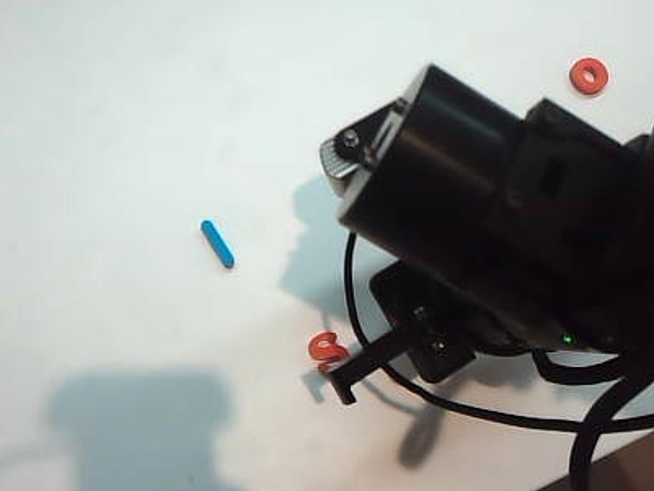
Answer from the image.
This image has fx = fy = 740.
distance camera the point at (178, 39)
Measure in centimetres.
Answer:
Maybe 47.7 centimetres.
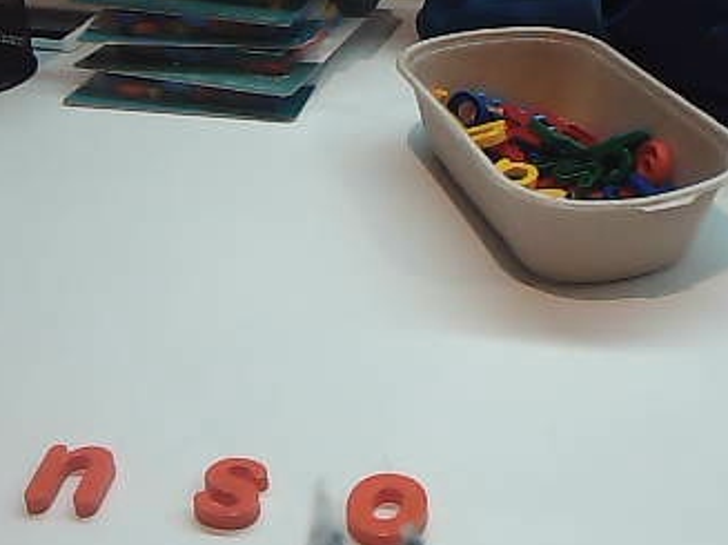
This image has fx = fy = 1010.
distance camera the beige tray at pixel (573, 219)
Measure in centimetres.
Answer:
Maybe 37.7 centimetres.
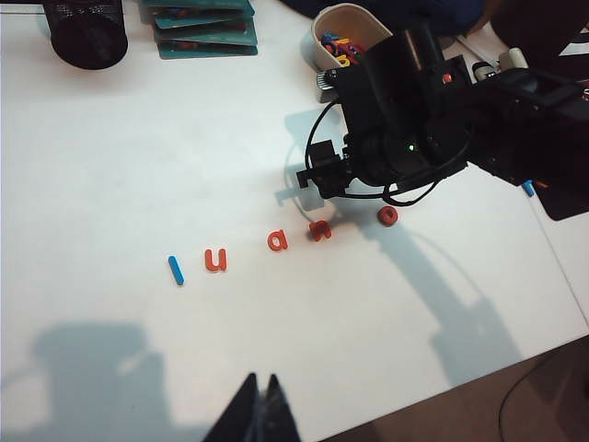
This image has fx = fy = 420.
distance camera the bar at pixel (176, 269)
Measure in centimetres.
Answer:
Maybe 43.3 centimetres.
